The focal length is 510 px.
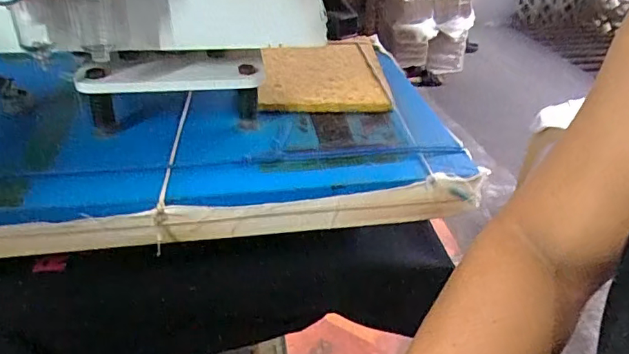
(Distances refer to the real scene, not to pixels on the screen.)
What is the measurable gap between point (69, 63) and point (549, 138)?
73.24 inches

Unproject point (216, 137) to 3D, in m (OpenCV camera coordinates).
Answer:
(-0.104, -0.042, 0.543)

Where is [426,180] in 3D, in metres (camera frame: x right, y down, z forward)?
(0.110, 0.003, 0.495)

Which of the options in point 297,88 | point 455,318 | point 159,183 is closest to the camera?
point 455,318

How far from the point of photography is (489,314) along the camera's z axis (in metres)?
0.33

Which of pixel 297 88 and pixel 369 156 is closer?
pixel 369 156

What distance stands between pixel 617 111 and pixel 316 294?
1.333ft

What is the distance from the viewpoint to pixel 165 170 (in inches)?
19.27

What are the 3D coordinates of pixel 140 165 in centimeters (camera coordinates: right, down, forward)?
(-16.8, -1.1, 49.9)

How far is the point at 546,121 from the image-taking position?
2043 millimetres

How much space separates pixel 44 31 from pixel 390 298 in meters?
0.45

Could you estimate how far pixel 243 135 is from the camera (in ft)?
1.83

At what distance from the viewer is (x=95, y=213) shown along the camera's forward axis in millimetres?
454

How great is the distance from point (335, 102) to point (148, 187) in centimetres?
24.9

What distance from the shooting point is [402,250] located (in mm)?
580

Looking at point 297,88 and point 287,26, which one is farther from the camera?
point 297,88

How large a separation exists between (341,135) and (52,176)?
0.29 m

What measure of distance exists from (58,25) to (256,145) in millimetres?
211

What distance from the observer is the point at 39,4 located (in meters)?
0.42

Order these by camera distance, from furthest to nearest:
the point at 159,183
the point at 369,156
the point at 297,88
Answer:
the point at 297,88 → the point at 369,156 → the point at 159,183

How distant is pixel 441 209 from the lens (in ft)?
1.70

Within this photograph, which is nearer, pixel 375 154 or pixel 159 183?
pixel 159 183

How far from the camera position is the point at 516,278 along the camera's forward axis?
1.078 ft
